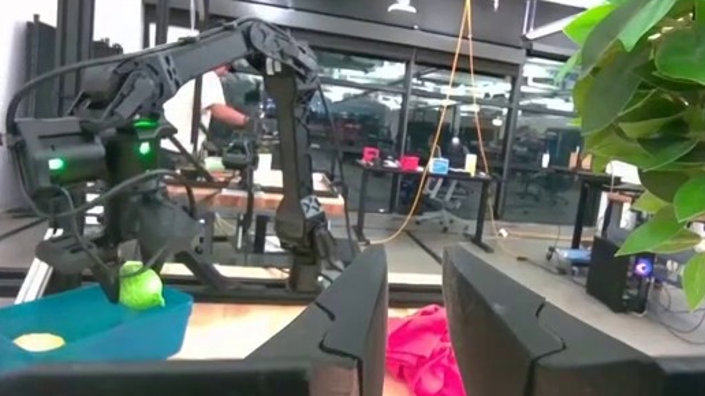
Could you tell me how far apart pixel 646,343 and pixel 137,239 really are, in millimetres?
Around 3077mm.
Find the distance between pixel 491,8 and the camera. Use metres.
Around 4.371m.
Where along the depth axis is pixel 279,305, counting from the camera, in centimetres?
Around 74.3cm.
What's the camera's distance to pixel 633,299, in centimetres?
Around 309.3cm.
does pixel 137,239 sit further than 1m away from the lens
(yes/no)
No.
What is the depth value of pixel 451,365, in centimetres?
Around 52.5cm.
